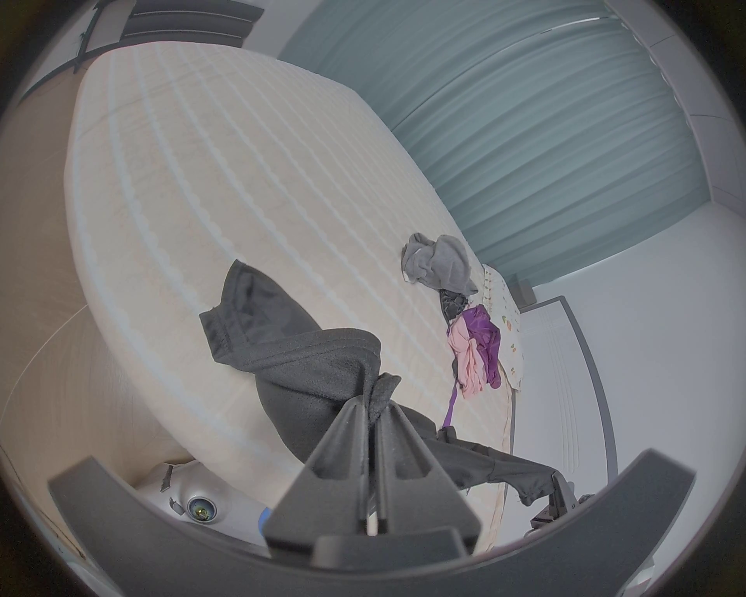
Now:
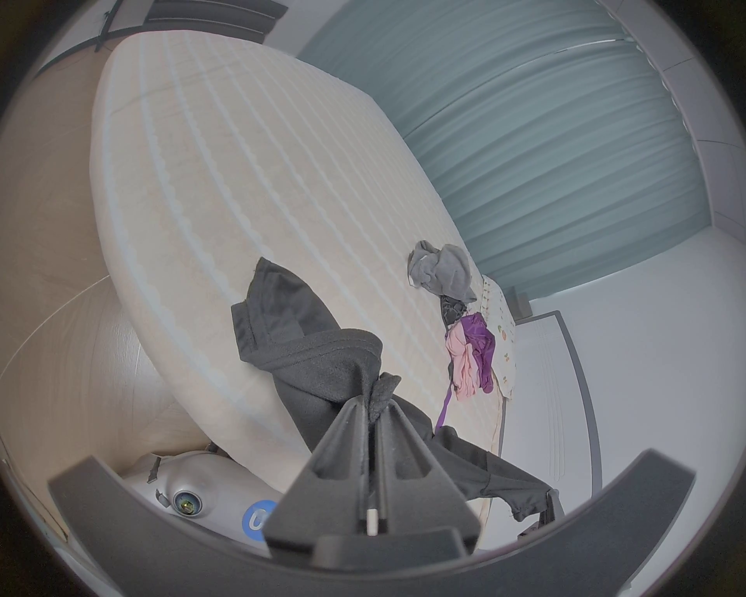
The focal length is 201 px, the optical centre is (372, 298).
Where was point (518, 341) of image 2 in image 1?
[524, 329]
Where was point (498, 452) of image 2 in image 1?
[509, 446]
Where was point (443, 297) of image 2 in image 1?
[442, 292]
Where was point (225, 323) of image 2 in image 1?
[197, 342]
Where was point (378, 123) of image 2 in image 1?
[363, 116]
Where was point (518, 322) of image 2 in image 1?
[522, 310]
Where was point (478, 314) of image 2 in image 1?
[480, 306]
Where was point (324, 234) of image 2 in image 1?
[304, 234]
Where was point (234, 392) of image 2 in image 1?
[212, 414]
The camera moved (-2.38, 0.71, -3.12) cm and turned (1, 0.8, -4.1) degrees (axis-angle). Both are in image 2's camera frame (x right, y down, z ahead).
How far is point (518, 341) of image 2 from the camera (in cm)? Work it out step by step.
Same point in image 1: (524, 329)
Lens distortion: too large to triangulate
Estimated depth ≈ 115.3 cm
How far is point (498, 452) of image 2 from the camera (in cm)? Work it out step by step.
Same point in image 1: (509, 446)
Lens distortion: too large to triangulate
Estimated depth ≈ 65.9 cm
